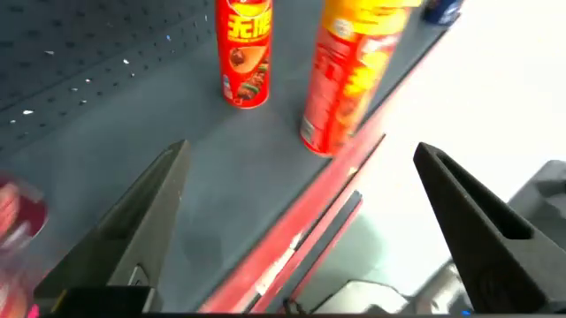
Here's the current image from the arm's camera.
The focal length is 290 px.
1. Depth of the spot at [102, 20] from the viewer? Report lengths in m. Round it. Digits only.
0.33
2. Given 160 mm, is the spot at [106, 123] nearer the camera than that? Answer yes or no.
No.
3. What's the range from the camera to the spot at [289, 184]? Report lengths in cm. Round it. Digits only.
34
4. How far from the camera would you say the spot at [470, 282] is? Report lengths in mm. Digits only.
87
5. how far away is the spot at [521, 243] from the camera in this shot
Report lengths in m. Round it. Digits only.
0.07
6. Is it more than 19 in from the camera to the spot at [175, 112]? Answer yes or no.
No.
